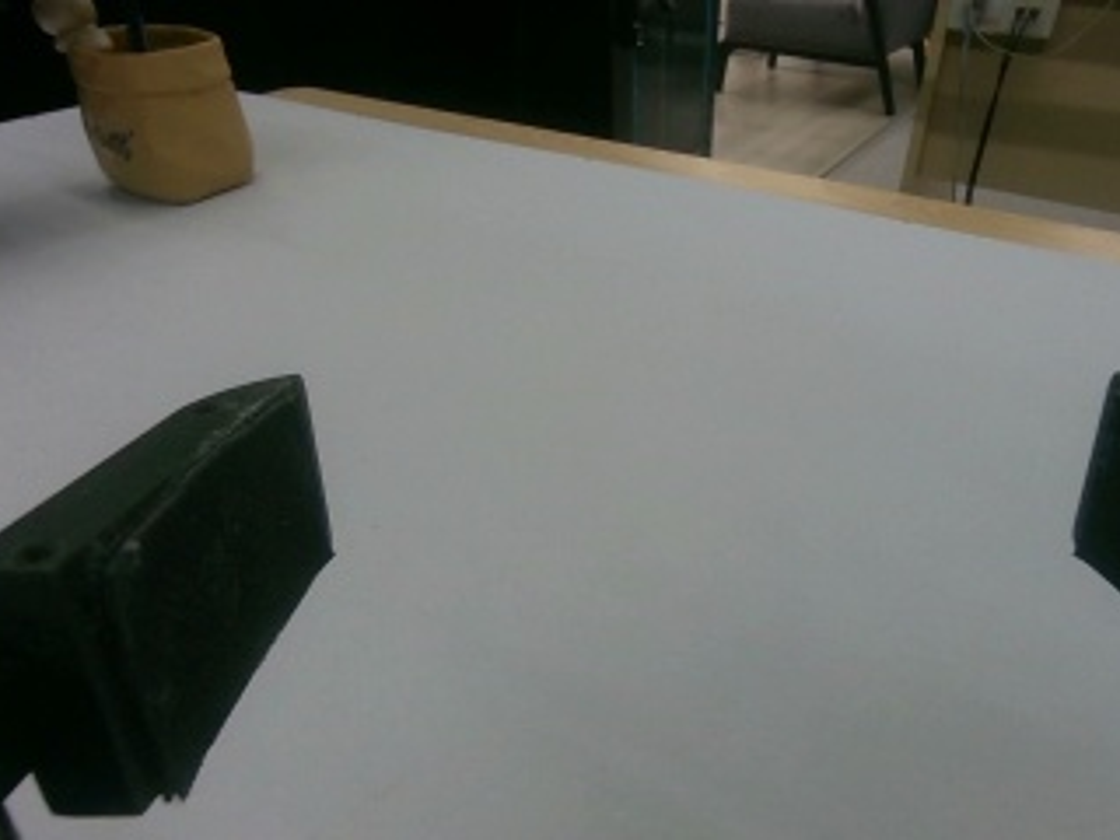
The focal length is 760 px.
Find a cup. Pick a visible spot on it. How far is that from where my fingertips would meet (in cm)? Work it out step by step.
Where the fingertips would meet: at (706, 464), depth ≈ 11.2 cm
Cup: at (169, 106), depth ≈ 38.9 cm
Forward = object depth − fingertip depth = 38.9 − 11.2 = 27.7 cm
Right of the fingertips ≈ -25.5 cm
Down from the fingertips ≈ -16.8 cm
Total distance = √(forward² + right² + down²) = √(27.7² + (-25.5)² + (-16.8)²) = 41.2 cm
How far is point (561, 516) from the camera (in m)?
0.22
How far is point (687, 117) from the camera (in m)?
2.01
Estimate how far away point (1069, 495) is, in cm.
22.9
